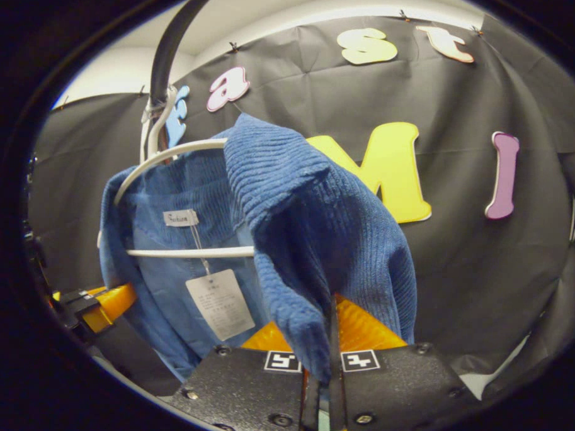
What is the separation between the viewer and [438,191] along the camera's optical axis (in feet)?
1.387

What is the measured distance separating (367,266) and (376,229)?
26 mm

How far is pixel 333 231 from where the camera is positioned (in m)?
0.114

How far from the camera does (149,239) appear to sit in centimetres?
18.3

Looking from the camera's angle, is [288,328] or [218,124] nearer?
[288,328]

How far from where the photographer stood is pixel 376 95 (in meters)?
0.451

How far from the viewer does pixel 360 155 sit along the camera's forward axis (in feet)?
1.615

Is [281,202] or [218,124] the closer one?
[281,202]

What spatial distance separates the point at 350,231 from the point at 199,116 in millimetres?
788

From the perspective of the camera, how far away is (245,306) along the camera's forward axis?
17.4 centimetres

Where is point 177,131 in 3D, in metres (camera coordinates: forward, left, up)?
(0.678, 0.467, 0.381)

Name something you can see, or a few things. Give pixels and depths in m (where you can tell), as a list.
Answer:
- jacket (308, 225)
- white paper tag (219, 304): 0.164 m

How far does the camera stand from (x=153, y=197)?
0.174 meters

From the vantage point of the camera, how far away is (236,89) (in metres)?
0.583

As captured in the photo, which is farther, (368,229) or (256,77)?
(256,77)

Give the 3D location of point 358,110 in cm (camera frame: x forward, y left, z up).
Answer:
(47.7, -18.8, 34.2)

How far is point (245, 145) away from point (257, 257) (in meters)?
0.061

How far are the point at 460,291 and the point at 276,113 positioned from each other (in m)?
0.853
